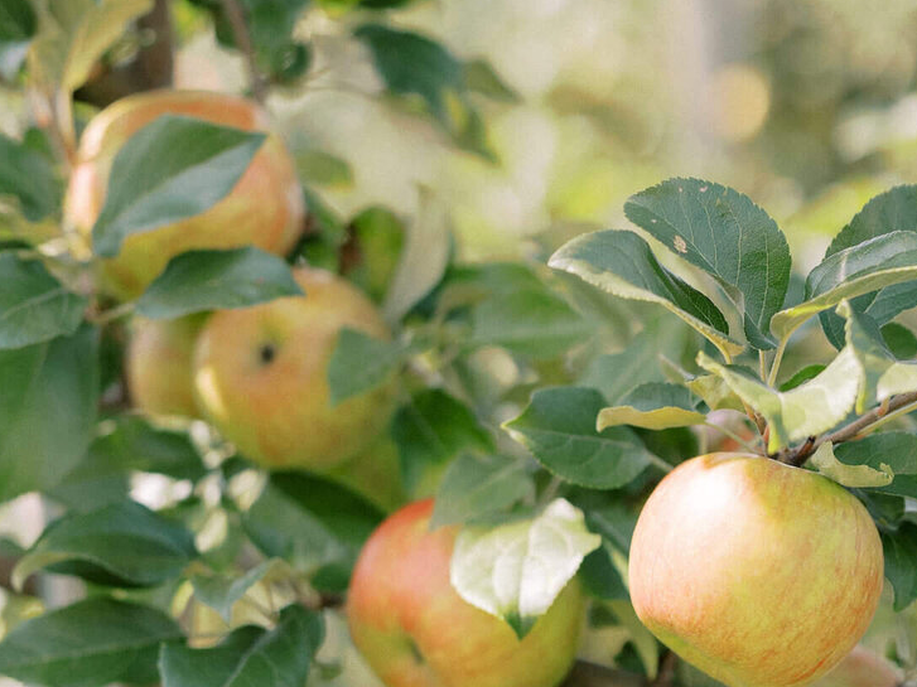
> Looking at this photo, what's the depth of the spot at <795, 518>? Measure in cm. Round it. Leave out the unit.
60
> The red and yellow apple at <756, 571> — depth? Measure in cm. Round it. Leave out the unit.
60
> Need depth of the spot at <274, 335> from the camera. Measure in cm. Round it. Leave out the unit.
86
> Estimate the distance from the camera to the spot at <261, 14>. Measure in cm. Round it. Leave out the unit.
95
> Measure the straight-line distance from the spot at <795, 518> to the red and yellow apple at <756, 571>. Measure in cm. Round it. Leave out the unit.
2
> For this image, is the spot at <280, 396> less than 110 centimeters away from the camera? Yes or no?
Yes.
